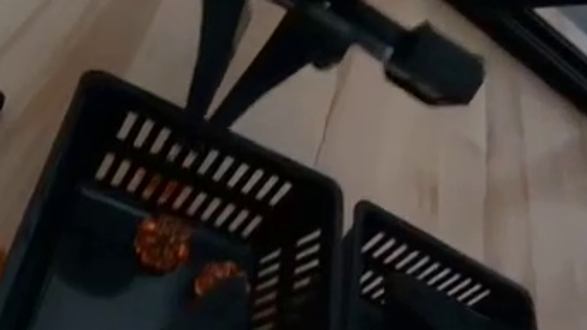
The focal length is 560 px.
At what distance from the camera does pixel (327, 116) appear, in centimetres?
~35.1 cm.
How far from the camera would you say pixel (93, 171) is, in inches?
~9.0 in.
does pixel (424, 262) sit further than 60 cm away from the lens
No.
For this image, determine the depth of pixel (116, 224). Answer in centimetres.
~23.1 cm.
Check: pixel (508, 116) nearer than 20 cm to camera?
No.
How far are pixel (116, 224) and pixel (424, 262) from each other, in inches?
~5.6 in.
